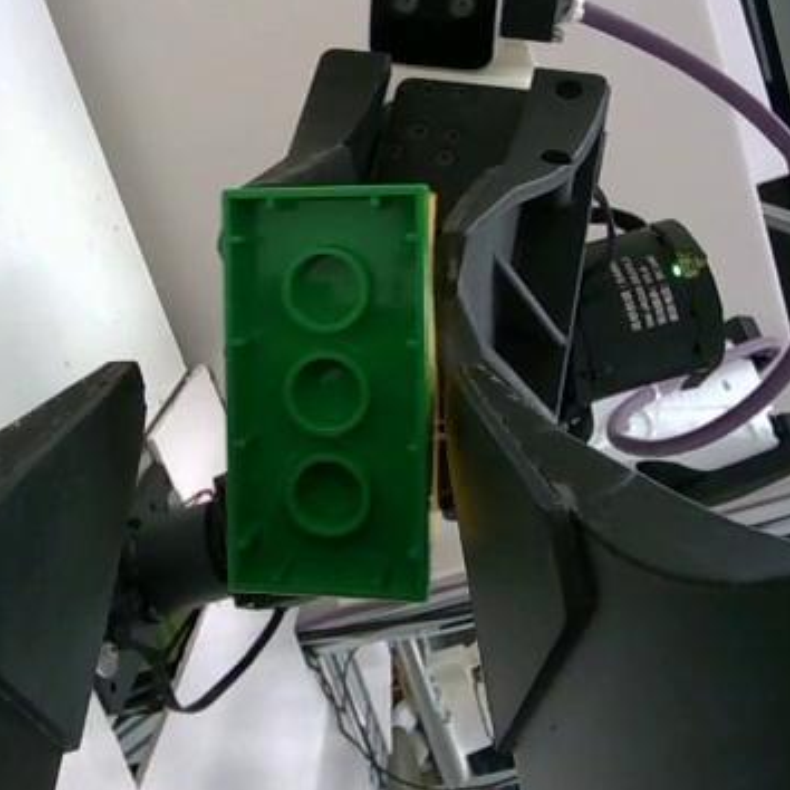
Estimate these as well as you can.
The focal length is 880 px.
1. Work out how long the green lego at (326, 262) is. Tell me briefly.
Estimated 6.4 centimeters.
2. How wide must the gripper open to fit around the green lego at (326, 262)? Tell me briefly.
The green lego at (326, 262): about 3.3 centimeters.
